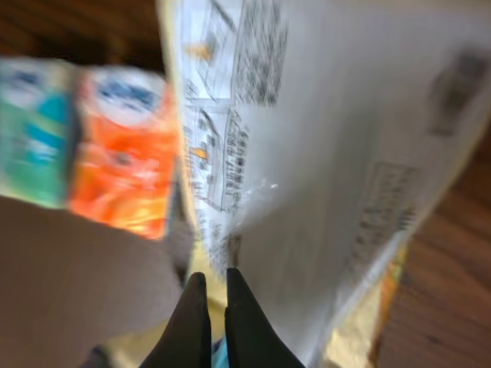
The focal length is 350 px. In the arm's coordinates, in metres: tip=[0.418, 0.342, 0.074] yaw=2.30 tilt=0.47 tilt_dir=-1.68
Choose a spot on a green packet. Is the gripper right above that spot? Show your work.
Green packet: at (29, 81)
Where the gripper would land: (260, 233)
Gap right in the picture ≈ -0.108 m
Gap up in the picture ≈ 0.073 m
Picture right, in the arm's axes = (cos(yaw), sin(yaw)) = (cos(2.30), sin(2.30)) = (-0.666, 0.746)
Picture up, in the arm's axes = (-sin(yaw), cos(yaw)) = (-0.746, -0.666)
Move = gap right * picture right + gap up * picture up = -0.108 * (-0.666, 0.746) + 0.073 * (-0.746, -0.666) = (0.017, -0.129) m
Target = tip + move = (0.418, 0.342) + (0.017, -0.129) = (0.435, 0.213) m
Length of the move = sqrt(0.017^2 + (-0.129)^2) = 0.130 m
Lined up (within 0.02 m)? 0.130 >= 0.02, so no
